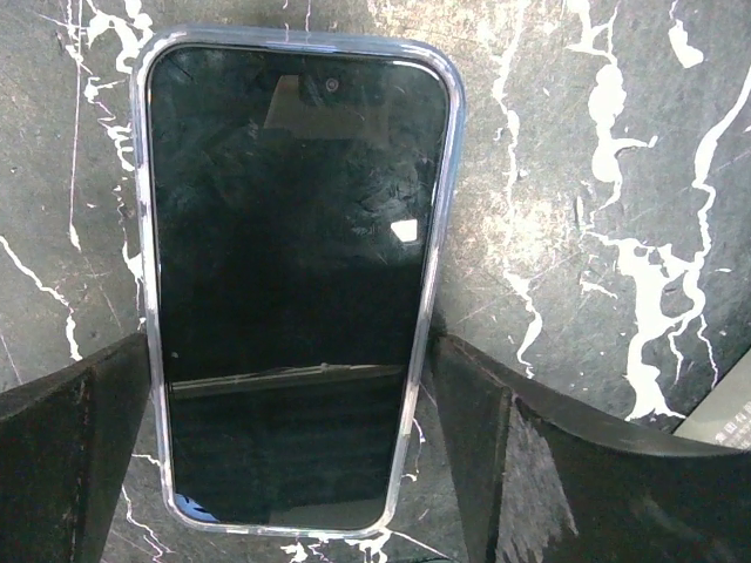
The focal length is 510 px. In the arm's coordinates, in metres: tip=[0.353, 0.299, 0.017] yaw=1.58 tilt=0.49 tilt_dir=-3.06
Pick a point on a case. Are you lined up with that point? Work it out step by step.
Case: pixel (248, 38)
Going straight down, the gripper lands at: (289, 346)
Gap right in the picture ≈ -0.007 m
Gap up in the picture ≈ 0.081 m
Picture right, in the arm's axes = (cos(yaw), sin(yaw)) = (cos(1.58), sin(1.58)) = (-0.009, 1.000)
Picture up, in the arm's axes = (-sin(yaw), cos(yaw)) = (-1.000, -0.009)
Move = gap right × picture right + gap up × picture up = -0.007 × (-0.009, 1.000) + 0.081 × (-1.000, -0.009) = (-0.081, -0.008) m
New position = tip + move = (0.353, 0.299) + (-0.081, -0.008) = (0.272, 0.291) m
Distance to move = √((-0.081)² + (-0.008)²) = 0.081 m
Lined up (within 0.02 m)? 0.081 ≥ 0.02, so no
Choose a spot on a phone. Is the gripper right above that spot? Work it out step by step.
Phone: pixel (296, 128)
Going straight down, the gripper lands at: (289, 346)
Gap right in the picture ≈ 0.004 m
Gap up in the picture ≈ 0.062 m
Picture right, in the arm's axes = (cos(yaw), sin(yaw)) = (cos(1.58), sin(1.58)) = (-0.009, 1.000)
Picture up, in the arm's axes = (-sin(yaw), cos(yaw)) = (-1.000, -0.009)
Move = gap right × picture right + gap up × picture up = 0.004 × (-0.009, 1.000) + 0.062 × (-1.000, -0.009) = (-0.062, 0.003) m
New position = tip + move = (0.353, 0.299) + (-0.062, 0.003) = (0.291, 0.302) m
Distance to move = √((-0.062)² + 0.003²) = 0.062 m
Lined up (within 0.02 m)? 0.062 ≥ 0.02, so no
